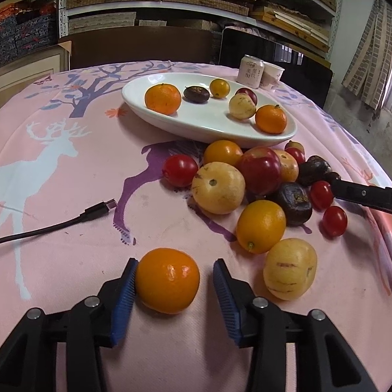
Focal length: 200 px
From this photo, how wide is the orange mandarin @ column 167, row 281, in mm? 35 millimeters
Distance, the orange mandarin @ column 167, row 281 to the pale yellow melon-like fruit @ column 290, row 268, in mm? 70 millimeters
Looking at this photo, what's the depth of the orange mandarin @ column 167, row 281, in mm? 98 millimeters
